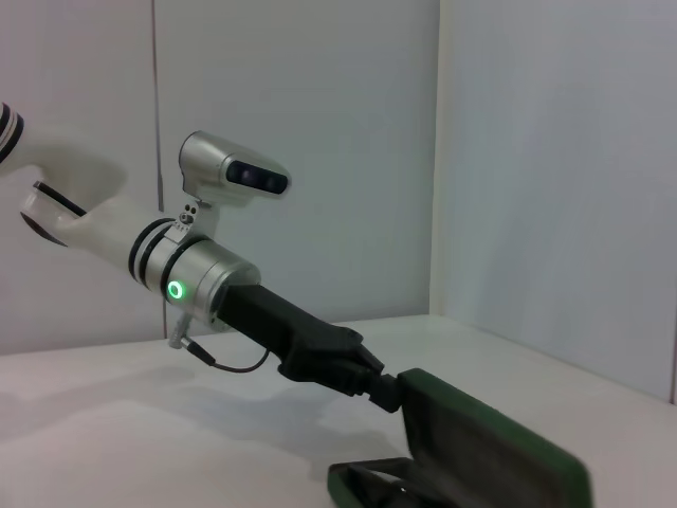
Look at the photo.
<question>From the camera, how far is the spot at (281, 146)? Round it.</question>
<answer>Somewhere near 0.81 metres.</answer>
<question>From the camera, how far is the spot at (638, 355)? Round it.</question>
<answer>Somewhere near 0.64 metres.</answer>
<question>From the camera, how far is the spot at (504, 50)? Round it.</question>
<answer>Somewhere near 0.76 metres.</answer>
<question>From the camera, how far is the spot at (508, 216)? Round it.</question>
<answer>Somewhere near 0.79 metres.</answer>
